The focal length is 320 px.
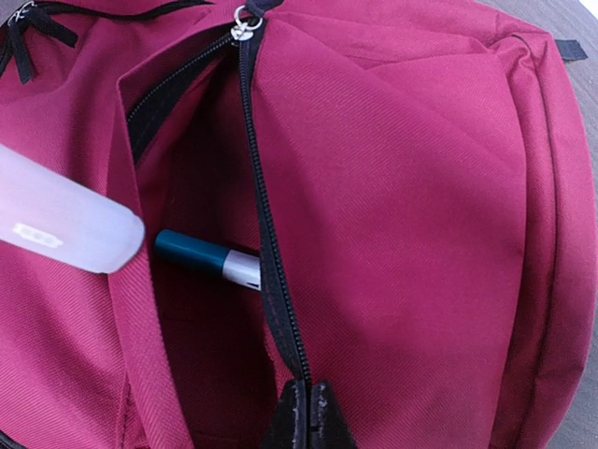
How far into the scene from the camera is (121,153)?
8.3 cm

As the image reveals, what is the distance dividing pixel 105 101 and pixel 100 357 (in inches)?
5.04

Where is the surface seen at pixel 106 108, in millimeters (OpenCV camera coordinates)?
(-104, -60, 138)

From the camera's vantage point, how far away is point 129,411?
0.103 meters

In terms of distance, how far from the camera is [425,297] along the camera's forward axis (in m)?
0.121

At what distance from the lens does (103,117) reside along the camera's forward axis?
136mm

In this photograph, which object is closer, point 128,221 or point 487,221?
point 128,221

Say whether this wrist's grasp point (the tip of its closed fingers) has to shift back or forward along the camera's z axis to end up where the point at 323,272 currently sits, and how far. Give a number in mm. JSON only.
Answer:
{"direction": "forward", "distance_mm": 22}

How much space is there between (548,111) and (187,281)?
0.198 metres

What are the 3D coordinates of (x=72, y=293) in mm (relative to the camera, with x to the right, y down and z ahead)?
(-101, 31, 111)

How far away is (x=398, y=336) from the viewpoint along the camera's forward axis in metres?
0.117

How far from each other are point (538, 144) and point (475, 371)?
4.65 inches

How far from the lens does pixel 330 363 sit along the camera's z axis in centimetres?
11.0

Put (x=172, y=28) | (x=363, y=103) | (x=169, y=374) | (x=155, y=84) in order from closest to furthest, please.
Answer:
(x=169, y=374) → (x=155, y=84) → (x=363, y=103) → (x=172, y=28)

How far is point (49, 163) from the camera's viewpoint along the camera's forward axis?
115 millimetres

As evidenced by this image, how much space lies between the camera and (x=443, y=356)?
118mm

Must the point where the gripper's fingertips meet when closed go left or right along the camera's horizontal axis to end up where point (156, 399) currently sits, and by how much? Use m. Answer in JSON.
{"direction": "left", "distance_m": 0.042}

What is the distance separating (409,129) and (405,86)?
33 mm

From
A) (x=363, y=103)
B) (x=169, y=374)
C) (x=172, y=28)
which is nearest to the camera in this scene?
(x=169, y=374)

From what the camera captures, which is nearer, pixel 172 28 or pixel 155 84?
pixel 155 84

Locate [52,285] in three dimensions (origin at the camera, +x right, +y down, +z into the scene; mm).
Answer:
(-113, 28, 109)

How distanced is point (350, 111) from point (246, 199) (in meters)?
0.056

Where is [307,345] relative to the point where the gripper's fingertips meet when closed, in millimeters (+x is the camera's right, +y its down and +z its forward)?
(0, -10, 17)

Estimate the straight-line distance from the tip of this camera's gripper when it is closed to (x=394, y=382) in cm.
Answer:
4.2

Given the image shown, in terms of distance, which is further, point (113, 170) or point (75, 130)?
point (75, 130)

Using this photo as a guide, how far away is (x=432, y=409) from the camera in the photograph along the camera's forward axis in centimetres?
11.3

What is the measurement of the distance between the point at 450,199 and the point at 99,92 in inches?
7.26
